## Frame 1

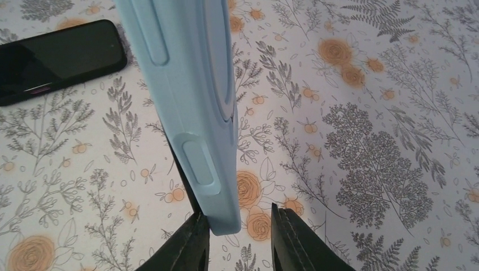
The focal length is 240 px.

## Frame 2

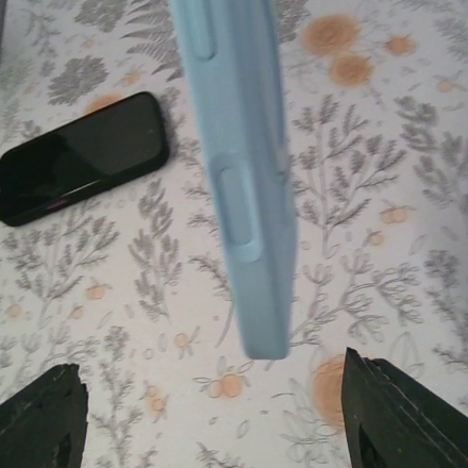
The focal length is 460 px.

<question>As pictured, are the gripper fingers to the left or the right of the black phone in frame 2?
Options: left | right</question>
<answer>right</answer>
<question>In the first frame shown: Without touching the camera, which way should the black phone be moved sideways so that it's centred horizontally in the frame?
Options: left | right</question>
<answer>right</answer>
